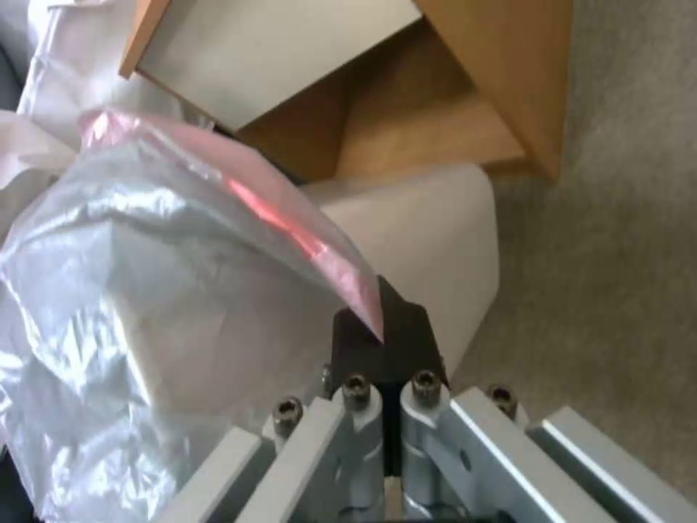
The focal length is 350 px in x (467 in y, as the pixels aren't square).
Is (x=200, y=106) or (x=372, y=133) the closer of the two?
(x=200, y=106)

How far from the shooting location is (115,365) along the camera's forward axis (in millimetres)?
149

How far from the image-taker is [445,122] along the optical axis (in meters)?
0.518

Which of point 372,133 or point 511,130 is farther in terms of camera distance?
point 372,133

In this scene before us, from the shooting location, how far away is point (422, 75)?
1.876 ft

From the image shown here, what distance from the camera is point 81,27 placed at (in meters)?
0.506

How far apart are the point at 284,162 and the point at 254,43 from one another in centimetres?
26.9

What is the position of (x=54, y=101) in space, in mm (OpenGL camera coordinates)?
(-412, 169, -486)

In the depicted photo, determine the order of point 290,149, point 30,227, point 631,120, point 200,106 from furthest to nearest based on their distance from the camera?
point 290,149
point 200,106
point 631,120
point 30,227

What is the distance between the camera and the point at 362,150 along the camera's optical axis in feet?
2.125

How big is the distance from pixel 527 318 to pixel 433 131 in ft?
0.792

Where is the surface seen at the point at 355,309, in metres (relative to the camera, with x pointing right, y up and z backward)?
(0.002, -0.012, -0.126)

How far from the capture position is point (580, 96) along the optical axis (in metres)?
0.451

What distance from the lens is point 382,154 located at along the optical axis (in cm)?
60.7

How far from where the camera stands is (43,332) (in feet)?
0.547

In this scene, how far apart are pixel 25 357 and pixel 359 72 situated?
0.642 m

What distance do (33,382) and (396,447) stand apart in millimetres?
182

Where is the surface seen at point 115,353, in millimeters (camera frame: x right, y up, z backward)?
(-100, -29, -149)

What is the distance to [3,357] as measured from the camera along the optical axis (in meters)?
0.179

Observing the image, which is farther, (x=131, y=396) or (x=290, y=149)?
(x=290, y=149)

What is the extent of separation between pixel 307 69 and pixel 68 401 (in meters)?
0.310

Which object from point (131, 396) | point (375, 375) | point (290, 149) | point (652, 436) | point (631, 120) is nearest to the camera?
point (375, 375)

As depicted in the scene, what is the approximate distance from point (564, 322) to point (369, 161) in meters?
0.361
